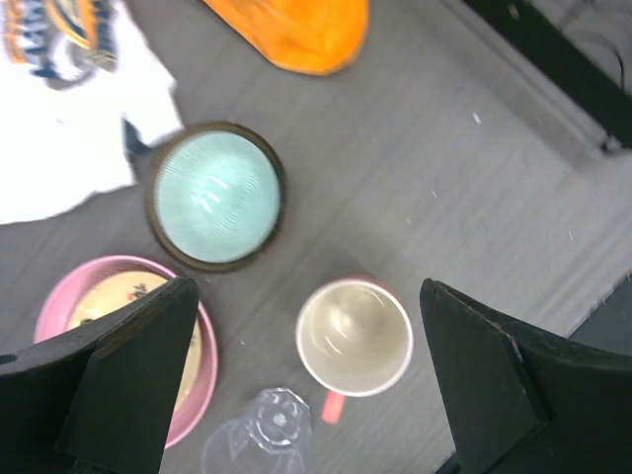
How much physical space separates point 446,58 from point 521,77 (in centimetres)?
7.1

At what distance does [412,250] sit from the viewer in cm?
36.8

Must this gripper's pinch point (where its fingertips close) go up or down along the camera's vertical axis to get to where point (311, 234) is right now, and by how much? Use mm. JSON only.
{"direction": "up", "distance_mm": 23}

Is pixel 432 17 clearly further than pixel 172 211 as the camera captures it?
Yes

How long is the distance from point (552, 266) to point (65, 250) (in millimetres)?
496

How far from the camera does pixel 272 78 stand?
39.2 centimetres

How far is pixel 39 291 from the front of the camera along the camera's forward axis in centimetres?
42.6

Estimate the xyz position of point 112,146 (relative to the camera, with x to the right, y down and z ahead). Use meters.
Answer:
(-0.209, -0.095, 0.393)

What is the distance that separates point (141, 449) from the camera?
0.331 ft

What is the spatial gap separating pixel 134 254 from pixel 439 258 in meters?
0.312

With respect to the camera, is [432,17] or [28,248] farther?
[28,248]

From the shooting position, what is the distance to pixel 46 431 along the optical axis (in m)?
0.065

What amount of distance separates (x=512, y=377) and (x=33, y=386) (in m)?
0.090

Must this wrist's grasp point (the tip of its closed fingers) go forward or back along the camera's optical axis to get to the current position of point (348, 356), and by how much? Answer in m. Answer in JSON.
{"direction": "forward", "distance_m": 0.203}

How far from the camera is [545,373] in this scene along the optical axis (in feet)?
0.231

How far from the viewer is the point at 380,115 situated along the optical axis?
375 mm

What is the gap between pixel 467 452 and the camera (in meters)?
0.106

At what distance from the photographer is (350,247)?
0.377 m

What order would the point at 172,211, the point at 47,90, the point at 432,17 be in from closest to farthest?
the point at 172,211 < the point at 432,17 < the point at 47,90

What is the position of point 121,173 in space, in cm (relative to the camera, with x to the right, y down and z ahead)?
(-20.0, -6.8, 39.5)

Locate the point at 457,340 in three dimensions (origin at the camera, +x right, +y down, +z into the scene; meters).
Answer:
(0.041, 0.029, 0.113)

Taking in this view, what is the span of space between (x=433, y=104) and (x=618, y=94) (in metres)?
0.142

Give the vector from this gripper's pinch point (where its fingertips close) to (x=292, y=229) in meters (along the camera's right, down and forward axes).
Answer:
(-0.021, -0.028, 0.236)

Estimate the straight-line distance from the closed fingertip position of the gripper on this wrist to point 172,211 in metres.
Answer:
0.234

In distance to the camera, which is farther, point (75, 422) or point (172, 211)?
point (172, 211)

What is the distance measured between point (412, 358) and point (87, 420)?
32.9 centimetres

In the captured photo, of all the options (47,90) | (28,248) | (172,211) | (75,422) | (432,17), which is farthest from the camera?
(28,248)
